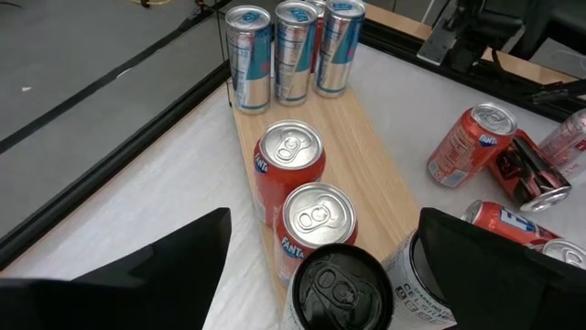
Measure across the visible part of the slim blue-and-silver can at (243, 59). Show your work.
Real size ~ 5.0 cm
Edge pixels: (229, 59), (269, 59)
Size in pixels = 269 - 229 = 40 px
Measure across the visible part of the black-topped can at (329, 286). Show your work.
Real size ~ 5.5 cm
Edge pixels: (289, 286), (391, 286)
Size in pixels = 391 - 289 = 102 px
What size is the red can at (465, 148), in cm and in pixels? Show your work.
Real size ~ 12.6 cm
Edge pixels: (435, 179), (505, 109)
Size in pixels = sqrt((505 - 435)**2 + (179 - 109)**2) = 99 px
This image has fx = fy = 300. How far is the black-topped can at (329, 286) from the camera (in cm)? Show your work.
Depth = focal length * real size / size in pixels = 300 * 5.5 / 102 = 16.2 cm
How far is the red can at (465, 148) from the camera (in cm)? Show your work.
Depth = focal length * real size / size in pixels = 300 * 12.6 / 99 = 38.2 cm
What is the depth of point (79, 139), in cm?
152.7
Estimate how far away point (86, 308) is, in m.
0.044
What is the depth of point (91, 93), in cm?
172.8
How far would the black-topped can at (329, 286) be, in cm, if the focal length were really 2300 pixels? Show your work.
Depth = focal length * real size / size in pixels = 2300 * 5.5 / 102 = 124.0 cm
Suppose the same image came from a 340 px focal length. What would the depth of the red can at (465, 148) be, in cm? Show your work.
Depth = focal length * real size / size in pixels = 340 * 12.6 / 99 = 43.3 cm
